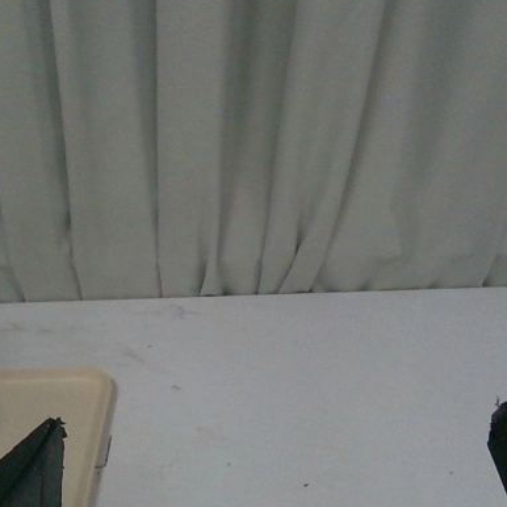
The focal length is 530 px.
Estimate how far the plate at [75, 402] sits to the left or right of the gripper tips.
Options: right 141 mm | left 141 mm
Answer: left 141 mm
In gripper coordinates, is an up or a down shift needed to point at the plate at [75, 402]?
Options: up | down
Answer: down
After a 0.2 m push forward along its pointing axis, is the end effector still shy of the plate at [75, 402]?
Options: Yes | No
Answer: Yes
